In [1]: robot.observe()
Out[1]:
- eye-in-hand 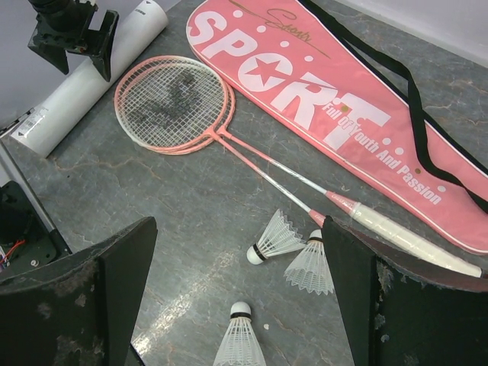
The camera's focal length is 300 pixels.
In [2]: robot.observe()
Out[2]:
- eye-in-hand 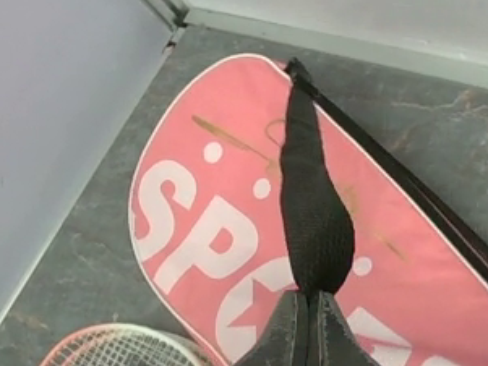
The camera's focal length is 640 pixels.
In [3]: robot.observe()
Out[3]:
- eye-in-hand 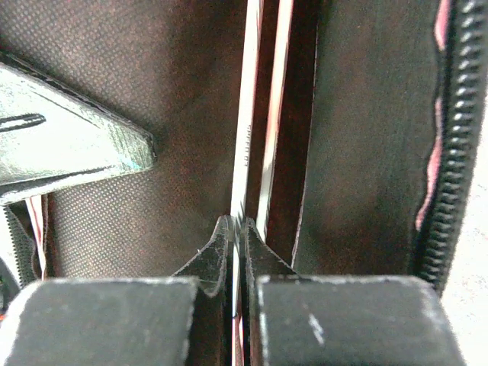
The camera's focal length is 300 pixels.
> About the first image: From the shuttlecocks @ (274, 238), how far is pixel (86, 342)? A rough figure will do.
The actual distance between the shuttlecocks @ (274, 238) and pixel (86, 342) is close to 32 centimeters.
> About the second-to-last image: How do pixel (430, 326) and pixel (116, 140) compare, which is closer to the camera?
Pixel (430, 326) and pixel (116, 140) differ in depth, and the closer of them is pixel (430, 326).
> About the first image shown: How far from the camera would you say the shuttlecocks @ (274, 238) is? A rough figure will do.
From where the picture was taken, the shuttlecocks @ (274, 238) is about 39 centimeters away.
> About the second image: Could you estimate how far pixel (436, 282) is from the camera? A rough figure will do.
From where the picture was taken, pixel (436, 282) is about 46 centimeters away.
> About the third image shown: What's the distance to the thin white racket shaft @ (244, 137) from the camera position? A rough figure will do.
From the lens, the thin white racket shaft @ (244, 137) is about 13 centimeters away.
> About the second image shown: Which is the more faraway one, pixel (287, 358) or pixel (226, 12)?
Between pixel (287, 358) and pixel (226, 12), the one lying at greater depth is pixel (226, 12).
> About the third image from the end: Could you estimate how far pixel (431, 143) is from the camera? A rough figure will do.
The distance from the camera to pixel (431, 143) is 44 centimeters.
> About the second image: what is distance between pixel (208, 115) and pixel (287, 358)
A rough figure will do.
distance from pixel (208, 115) to pixel (287, 358) is roughly 57 centimeters
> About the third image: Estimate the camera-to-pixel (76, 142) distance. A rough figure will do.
In camera coordinates, pixel (76, 142) has a depth of 10 centimeters.
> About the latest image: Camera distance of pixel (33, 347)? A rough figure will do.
Seen from the camera, pixel (33, 347) lies at a depth of 3 centimeters.
